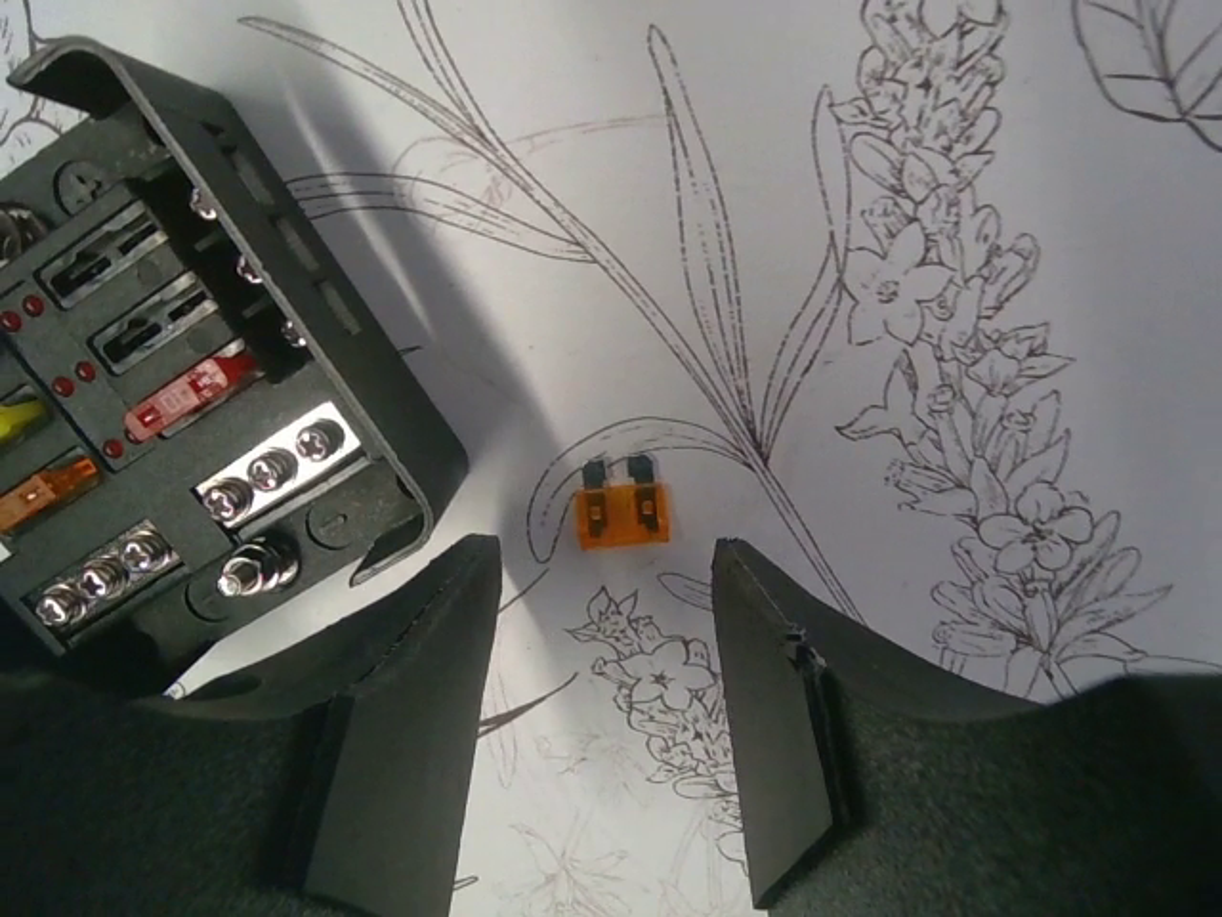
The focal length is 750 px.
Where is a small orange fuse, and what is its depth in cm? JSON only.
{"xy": [617, 514], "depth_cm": 15.4}
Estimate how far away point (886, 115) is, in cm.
13.5
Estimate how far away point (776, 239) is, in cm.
14.1
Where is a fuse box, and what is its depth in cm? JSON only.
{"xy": [222, 438], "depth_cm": 12.6}
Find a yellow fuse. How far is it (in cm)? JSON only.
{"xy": [20, 415], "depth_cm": 12.2}
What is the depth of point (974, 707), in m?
0.07
